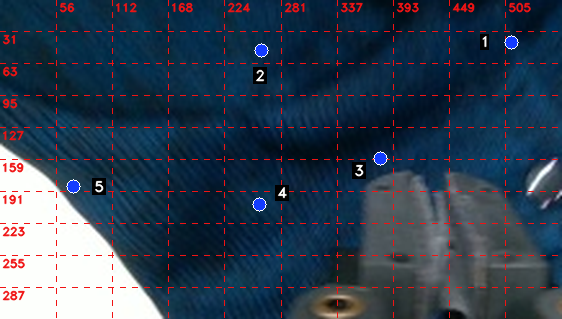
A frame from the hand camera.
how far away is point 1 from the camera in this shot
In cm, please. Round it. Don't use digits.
Sixteen centimetres
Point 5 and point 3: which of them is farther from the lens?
Point 3
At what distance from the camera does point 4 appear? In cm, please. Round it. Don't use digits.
Fourteen centimetres
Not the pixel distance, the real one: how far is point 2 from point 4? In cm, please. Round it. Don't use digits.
Four centimetres
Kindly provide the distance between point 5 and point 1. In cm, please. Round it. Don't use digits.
Twelve centimetres
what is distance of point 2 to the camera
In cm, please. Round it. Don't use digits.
Fifteen centimetres
